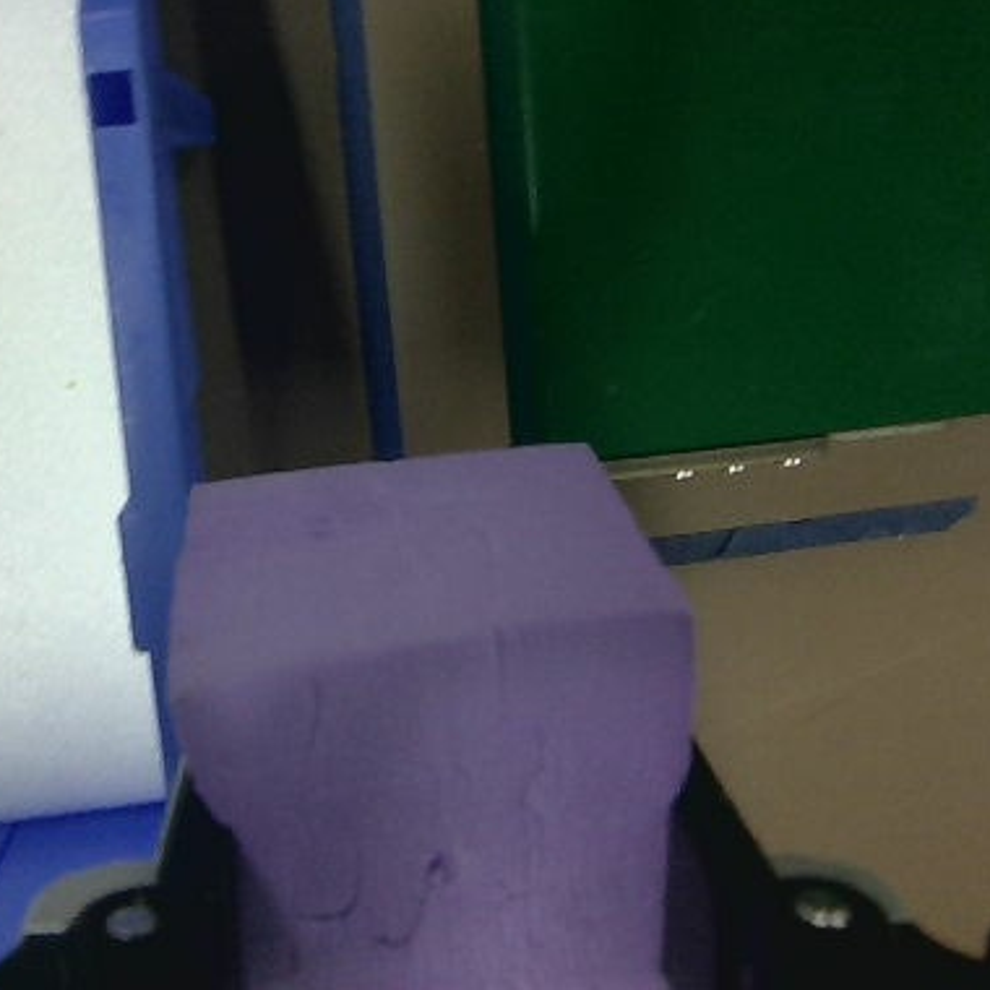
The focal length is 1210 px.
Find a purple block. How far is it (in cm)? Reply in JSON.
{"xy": [431, 715], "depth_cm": 12.0}
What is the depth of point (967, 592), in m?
0.391
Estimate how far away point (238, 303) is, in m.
0.375
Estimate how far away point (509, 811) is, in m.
0.124
